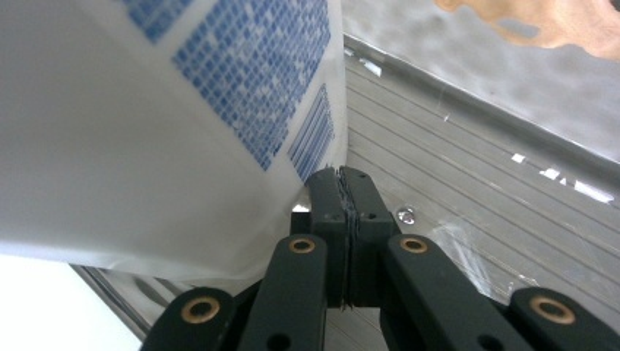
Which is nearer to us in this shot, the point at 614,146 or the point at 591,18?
The point at 591,18
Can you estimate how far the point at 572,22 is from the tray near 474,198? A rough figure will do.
74 mm
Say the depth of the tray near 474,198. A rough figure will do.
144 mm
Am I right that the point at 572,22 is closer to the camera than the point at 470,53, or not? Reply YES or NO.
YES
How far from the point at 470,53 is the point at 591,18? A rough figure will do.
45 mm
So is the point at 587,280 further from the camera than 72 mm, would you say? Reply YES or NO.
YES
